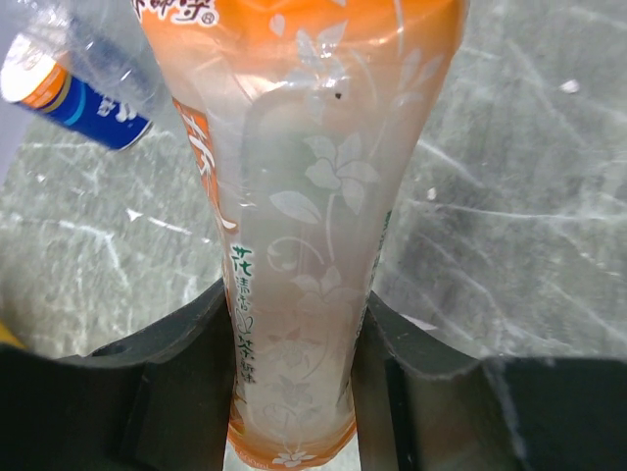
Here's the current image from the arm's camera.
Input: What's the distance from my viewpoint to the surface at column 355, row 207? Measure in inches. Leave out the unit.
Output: 2.7
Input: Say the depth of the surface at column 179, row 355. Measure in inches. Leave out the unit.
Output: 3.0
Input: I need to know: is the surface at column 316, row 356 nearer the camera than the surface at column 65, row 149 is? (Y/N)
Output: Y
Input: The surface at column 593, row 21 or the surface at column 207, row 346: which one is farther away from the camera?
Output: surface at column 593, row 21
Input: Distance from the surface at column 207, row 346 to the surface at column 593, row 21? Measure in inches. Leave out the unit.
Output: 11.9
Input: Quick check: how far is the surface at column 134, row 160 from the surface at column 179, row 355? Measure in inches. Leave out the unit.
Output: 15.3
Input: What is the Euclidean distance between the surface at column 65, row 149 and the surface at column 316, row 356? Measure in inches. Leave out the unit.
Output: 20.2
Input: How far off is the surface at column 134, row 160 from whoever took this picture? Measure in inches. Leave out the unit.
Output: 16.2
